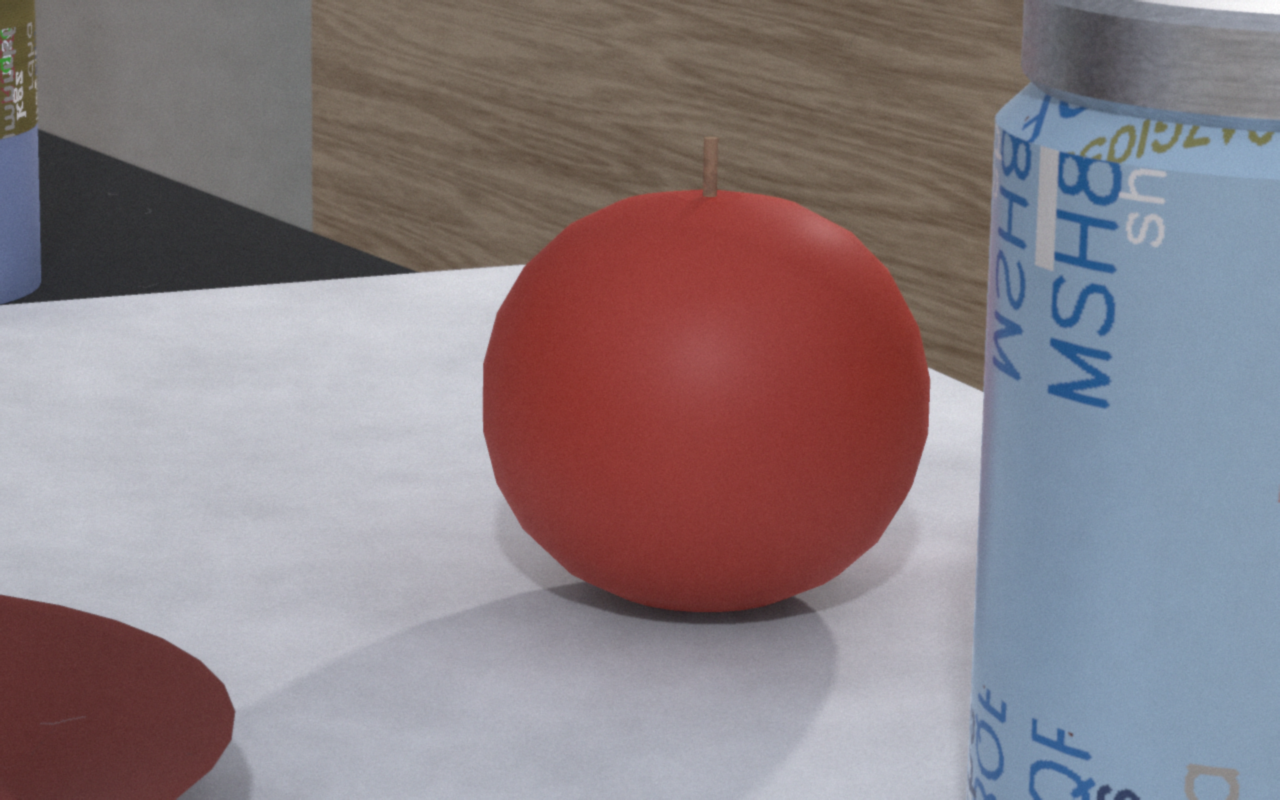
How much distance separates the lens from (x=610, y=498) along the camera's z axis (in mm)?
600

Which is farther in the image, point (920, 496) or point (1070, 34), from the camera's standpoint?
point (920, 496)

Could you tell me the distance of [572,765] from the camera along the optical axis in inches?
21.80

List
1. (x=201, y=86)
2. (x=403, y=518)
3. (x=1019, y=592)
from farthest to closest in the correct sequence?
(x=201, y=86), (x=403, y=518), (x=1019, y=592)

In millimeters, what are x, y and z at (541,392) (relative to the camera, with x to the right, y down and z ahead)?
(-17, -1, 604)

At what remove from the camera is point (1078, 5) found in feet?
1.511

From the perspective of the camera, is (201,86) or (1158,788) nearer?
(1158,788)

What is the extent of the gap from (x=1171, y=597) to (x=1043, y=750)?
0.032m

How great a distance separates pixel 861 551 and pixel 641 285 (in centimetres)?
6.3

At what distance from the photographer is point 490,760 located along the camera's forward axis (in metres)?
0.555

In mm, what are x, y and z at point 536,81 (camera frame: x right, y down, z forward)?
(-44, -135, 1512)

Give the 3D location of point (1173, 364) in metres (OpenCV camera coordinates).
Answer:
(0.068, -0.005, 0.454)

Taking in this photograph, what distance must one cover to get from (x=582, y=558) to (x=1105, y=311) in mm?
174

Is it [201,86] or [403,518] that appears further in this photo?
[201,86]

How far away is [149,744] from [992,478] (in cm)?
13.0

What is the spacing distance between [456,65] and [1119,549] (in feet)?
3.693

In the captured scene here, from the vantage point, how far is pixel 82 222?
96.1cm

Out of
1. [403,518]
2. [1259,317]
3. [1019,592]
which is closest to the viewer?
[1259,317]

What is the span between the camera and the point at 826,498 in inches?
23.72

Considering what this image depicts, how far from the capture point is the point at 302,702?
581 mm

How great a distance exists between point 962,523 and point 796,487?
99 millimetres

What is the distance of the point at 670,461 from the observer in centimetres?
59.5

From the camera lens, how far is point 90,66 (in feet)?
11.373
